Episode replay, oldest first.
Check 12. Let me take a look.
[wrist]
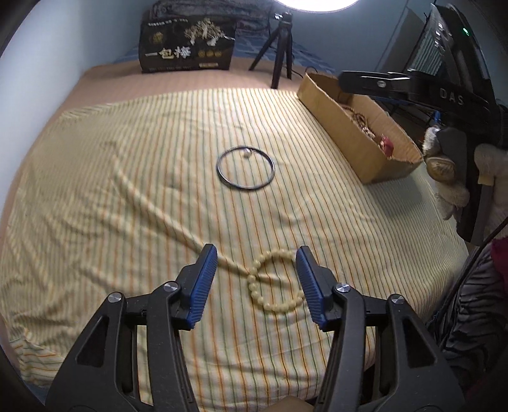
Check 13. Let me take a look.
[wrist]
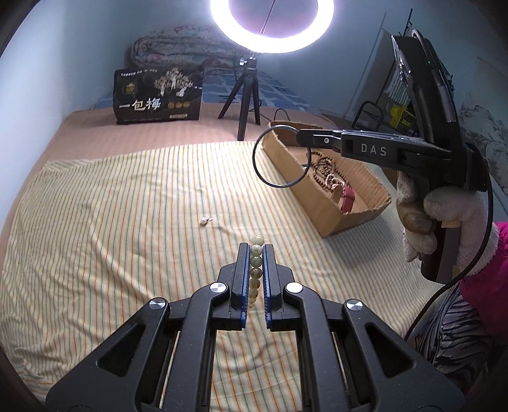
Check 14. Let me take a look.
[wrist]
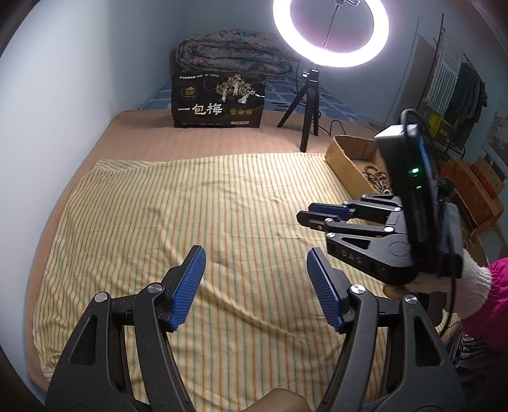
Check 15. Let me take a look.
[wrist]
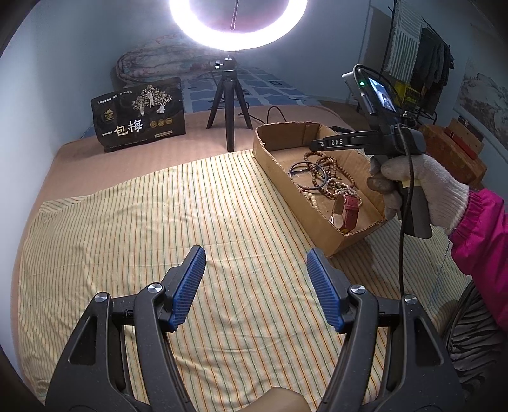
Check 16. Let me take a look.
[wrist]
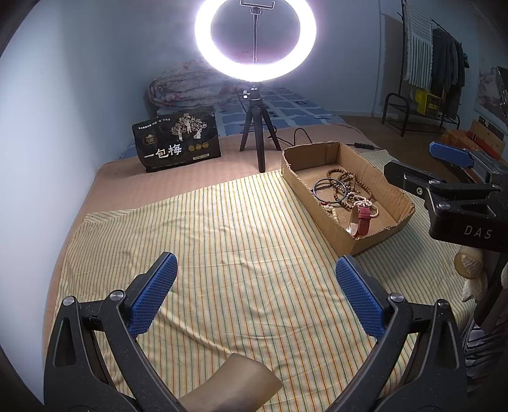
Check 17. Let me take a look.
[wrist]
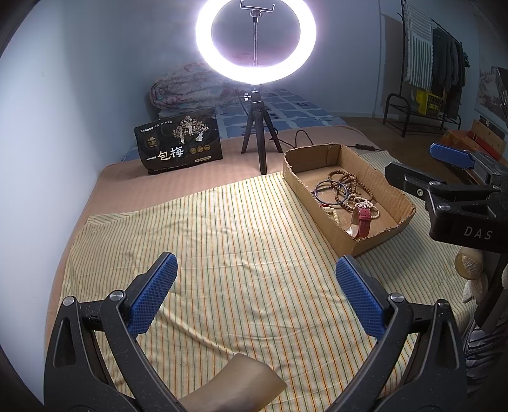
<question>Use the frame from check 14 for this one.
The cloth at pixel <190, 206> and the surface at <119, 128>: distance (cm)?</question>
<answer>around 38.5 centimeters</answer>
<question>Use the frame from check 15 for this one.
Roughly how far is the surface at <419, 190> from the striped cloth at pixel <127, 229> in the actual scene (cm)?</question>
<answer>around 39.5 centimeters</answer>
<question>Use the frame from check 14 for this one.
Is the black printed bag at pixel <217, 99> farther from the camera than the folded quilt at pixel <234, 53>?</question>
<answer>no</answer>
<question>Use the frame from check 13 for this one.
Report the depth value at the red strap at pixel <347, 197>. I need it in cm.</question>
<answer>around 27.7 centimeters</answer>
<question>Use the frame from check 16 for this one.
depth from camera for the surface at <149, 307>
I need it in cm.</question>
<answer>around 6.9 centimeters</answer>
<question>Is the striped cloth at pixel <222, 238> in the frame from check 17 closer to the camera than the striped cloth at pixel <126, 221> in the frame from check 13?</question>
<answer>no</answer>
